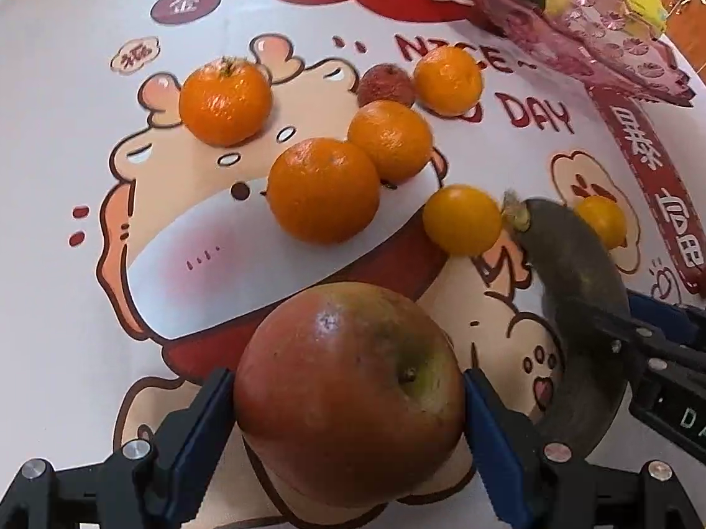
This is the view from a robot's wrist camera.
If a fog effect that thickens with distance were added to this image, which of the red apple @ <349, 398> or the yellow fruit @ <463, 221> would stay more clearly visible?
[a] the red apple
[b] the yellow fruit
a
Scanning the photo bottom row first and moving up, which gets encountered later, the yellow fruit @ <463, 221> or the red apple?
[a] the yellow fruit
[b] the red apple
a
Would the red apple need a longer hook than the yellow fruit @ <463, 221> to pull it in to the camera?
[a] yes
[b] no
b
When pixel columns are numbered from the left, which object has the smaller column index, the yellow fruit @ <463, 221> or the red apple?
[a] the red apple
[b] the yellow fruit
a
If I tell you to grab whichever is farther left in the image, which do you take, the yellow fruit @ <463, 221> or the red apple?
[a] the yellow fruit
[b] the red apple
b
